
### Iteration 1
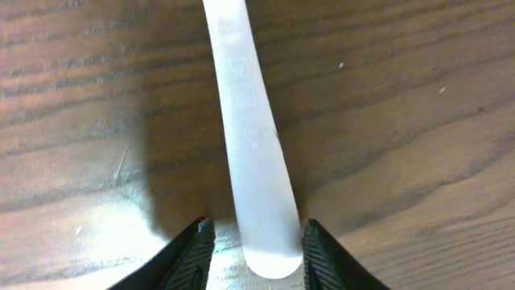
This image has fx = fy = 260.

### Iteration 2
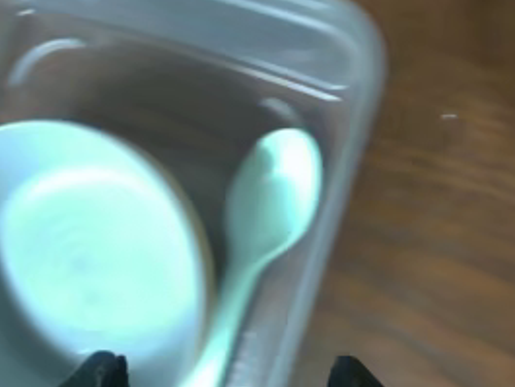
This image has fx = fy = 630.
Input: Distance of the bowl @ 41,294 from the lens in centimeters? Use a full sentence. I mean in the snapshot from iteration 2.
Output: The depth at the bowl @ 41,294 is 25.7 centimeters.
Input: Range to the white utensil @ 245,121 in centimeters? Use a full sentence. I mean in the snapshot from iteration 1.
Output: The camera is separated from the white utensil @ 245,121 by 8.7 centimeters.
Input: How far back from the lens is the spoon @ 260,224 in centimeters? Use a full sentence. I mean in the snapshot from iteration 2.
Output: The depth of the spoon @ 260,224 is 25.2 centimeters.
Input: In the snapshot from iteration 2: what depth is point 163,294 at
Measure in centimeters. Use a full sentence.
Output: The camera's distance to point 163,294 comes out to 24.4 centimeters.
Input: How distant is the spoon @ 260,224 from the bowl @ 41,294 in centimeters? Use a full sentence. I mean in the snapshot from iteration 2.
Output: The distance from the bowl @ 41,294 to the spoon @ 260,224 is 9.5 centimeters.
